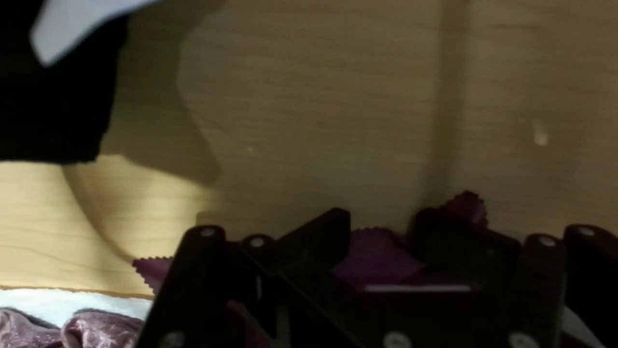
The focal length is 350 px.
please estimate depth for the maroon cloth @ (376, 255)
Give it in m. Estimated at 0.149 m.
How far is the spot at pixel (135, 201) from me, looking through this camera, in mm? Approximately 146 mm.
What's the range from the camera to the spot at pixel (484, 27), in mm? It's roughly 109 mm from the lens.
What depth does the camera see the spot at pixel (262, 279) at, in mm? I'd estimate 111 mm.
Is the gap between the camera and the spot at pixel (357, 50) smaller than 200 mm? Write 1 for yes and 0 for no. 1
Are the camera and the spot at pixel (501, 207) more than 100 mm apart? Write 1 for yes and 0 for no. 1
